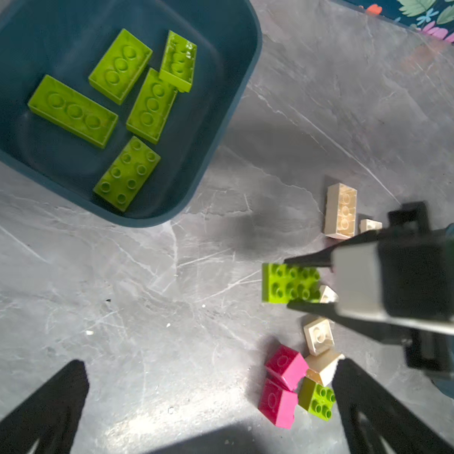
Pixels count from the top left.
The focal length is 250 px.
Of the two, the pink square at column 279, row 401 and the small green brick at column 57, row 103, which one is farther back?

The pink square is deeper.

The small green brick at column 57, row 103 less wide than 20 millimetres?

no

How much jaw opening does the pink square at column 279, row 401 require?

0.035 metres

